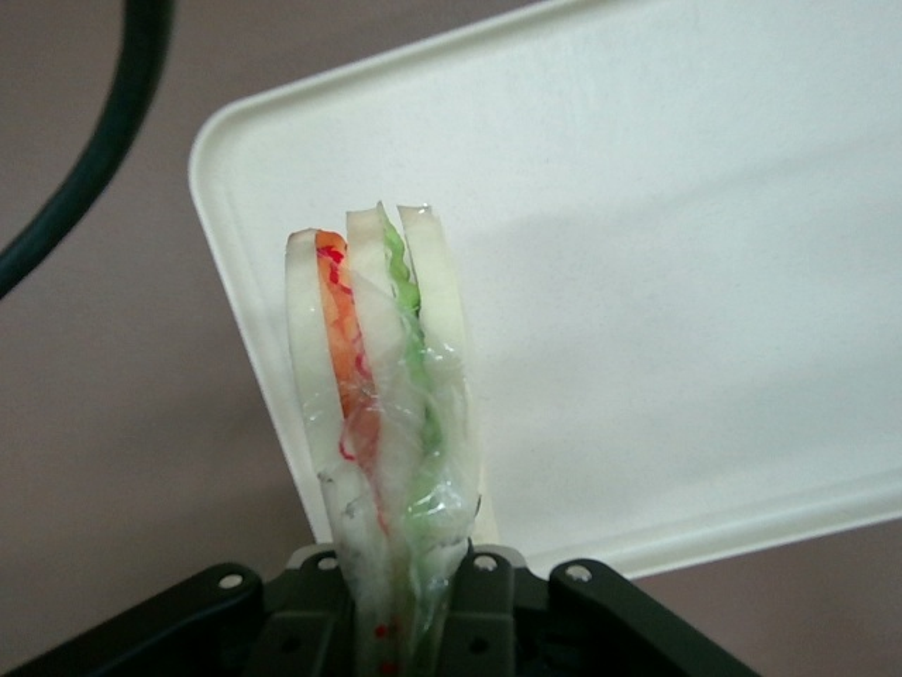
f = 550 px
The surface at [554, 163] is 0 mm above the tabletop.
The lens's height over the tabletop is 258 mm.
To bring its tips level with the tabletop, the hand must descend 108 mm.
